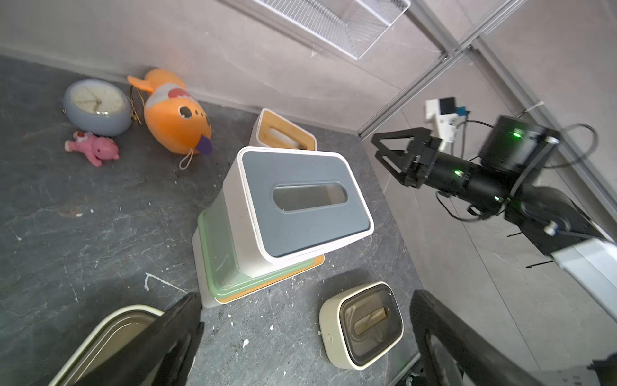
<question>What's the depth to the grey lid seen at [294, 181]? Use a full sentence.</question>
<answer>The z-distance from the camera to the grey lid seen at [294, 181] is 257 mm.</answer>
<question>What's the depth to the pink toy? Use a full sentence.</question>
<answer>The z-distance from the camera to the pink toy is 349 mm.</answer>
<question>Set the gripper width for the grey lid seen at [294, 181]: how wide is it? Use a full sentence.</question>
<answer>For the grey lid seen at [294, 181], the width is 111 mm.</answer>
